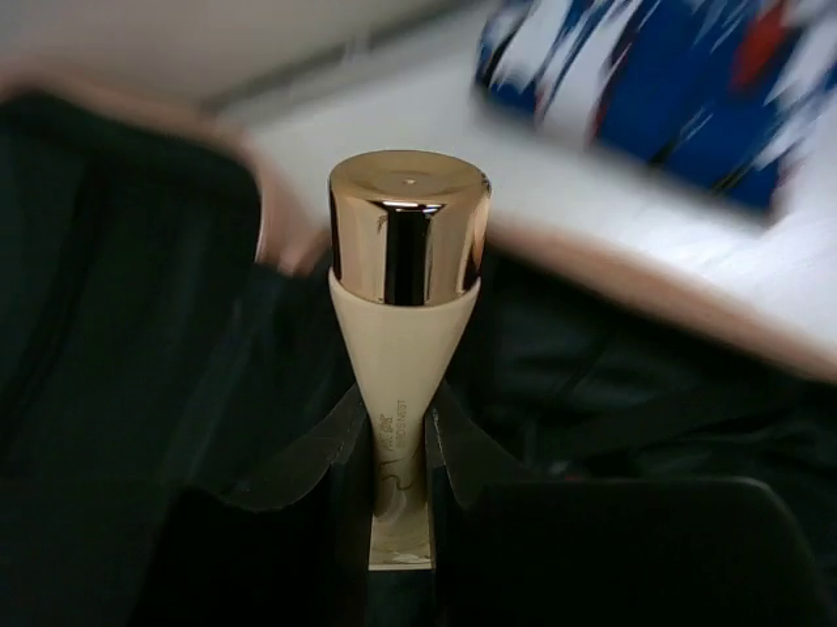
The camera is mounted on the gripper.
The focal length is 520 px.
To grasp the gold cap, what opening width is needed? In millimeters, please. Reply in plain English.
Around 27 millimeters across.
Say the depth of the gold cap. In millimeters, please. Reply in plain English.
Estimated at 82 millimeters.
